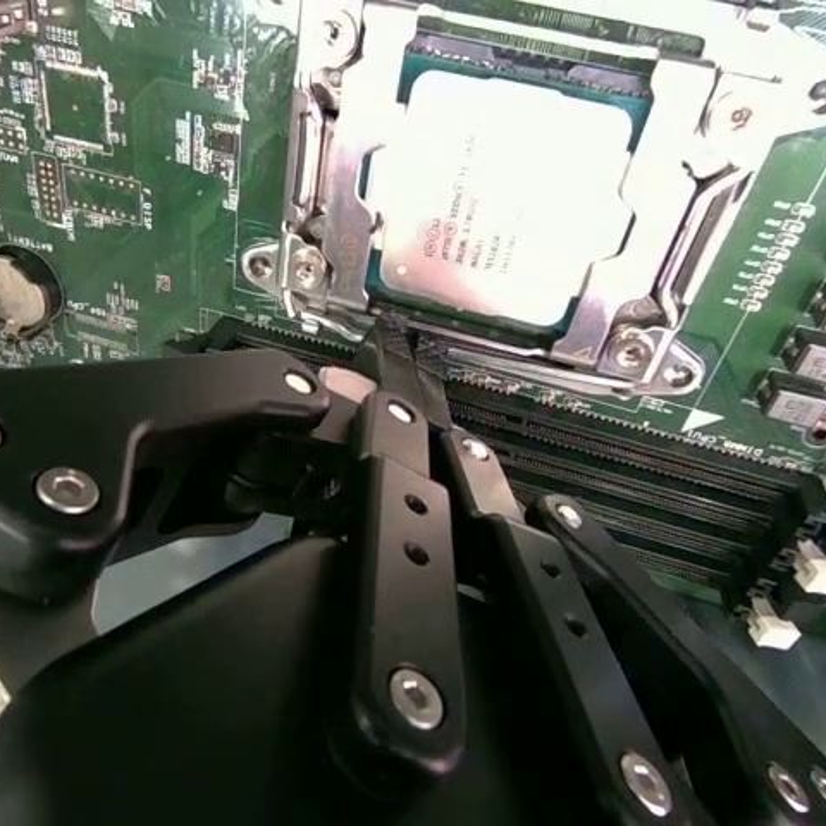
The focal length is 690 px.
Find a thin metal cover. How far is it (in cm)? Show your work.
Location: (498, 215)
Edges: (372, 171), (626, 225)
Span in pixels = sqrt((626 - 372)^2 + (225 - 171)^2) = 260 px
Actual span: about 4.8 cm
Distance = focal length * actual span / span in pixels = 690 * 4.8 / 260 = 12.7 cm
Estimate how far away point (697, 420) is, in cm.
14.8
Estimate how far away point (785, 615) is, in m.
0.152
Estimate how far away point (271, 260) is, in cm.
15.4
